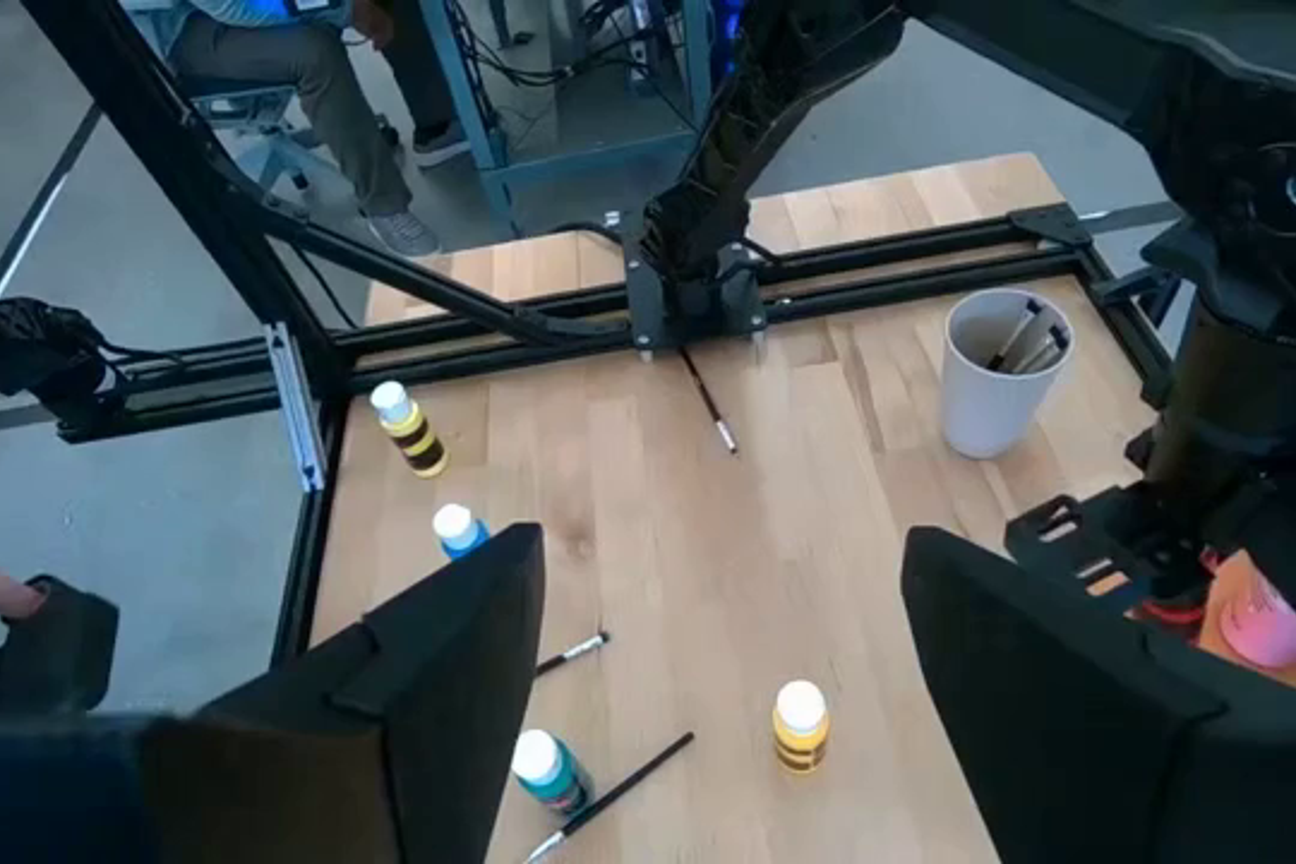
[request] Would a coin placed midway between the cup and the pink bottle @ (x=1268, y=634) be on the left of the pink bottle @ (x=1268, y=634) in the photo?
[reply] yes
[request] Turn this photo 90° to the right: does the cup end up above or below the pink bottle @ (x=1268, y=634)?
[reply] above
